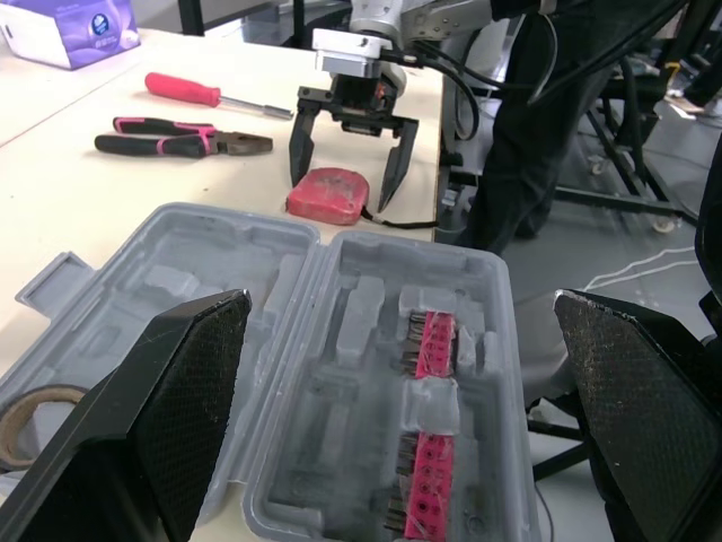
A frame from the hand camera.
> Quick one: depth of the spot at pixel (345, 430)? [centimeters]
Maybe 21.7 cm.
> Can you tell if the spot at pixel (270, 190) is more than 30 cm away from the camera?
Yes.
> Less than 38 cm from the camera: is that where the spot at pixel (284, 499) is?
Yes.
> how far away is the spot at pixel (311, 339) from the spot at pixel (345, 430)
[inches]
roughly 2.1 in
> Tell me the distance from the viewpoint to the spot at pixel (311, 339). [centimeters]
Approximately 24.7 cm.
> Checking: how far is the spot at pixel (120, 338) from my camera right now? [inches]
Approximately 9.5 in.
